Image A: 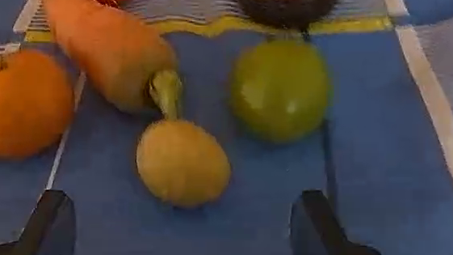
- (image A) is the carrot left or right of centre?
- Left
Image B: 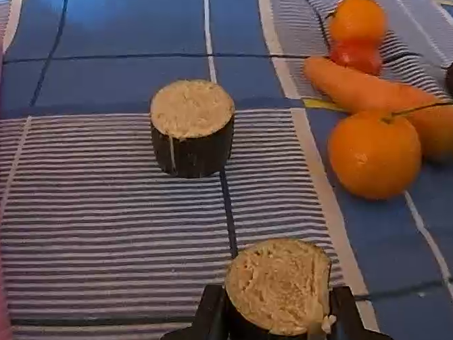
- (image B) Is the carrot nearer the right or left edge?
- Right
